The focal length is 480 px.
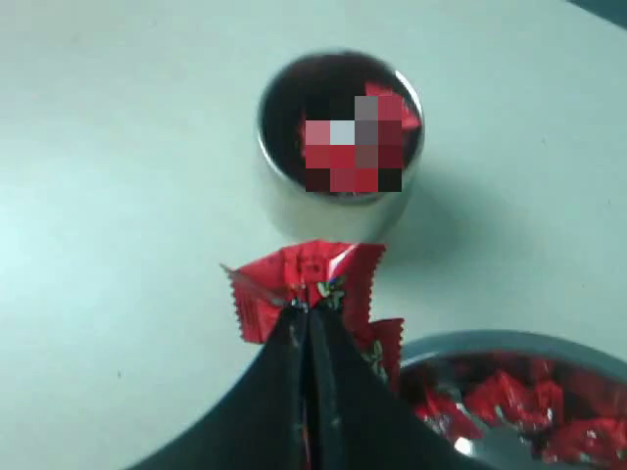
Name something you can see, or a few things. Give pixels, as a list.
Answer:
- red candy (304,275)

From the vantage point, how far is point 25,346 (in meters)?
0.24

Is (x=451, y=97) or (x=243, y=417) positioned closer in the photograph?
(x=243, y=417)

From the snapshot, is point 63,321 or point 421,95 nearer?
point 63,321

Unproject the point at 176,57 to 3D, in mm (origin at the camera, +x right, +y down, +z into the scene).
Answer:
(-84, -99, 302)

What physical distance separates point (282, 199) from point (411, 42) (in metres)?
0.17

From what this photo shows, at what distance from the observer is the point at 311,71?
203 mm

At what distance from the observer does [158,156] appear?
277 mm

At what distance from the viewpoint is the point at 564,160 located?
27.8 centimetres

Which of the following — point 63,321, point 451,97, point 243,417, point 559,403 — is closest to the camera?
point 243,417

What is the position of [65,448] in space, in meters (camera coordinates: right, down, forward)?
(-0.112, 0.106, 0.221)

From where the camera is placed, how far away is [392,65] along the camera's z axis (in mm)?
302

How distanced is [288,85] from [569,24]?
0.712ft

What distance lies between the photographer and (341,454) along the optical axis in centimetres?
6.1

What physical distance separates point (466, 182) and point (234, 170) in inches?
5.17

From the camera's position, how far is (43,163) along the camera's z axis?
0.900 feet

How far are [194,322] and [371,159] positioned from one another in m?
0.12

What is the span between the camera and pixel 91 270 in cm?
25.2
